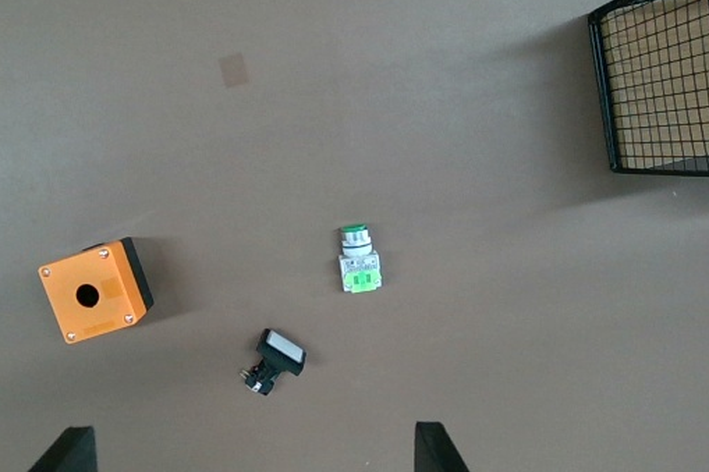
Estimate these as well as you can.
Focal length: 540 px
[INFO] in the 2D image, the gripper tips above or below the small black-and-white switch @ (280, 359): below
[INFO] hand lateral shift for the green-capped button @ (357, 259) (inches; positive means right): 2.8
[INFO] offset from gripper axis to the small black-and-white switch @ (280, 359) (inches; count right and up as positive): [-0.1, -3.8]
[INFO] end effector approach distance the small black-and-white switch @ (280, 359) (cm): 36.4
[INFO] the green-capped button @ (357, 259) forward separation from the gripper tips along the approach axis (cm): 36.1
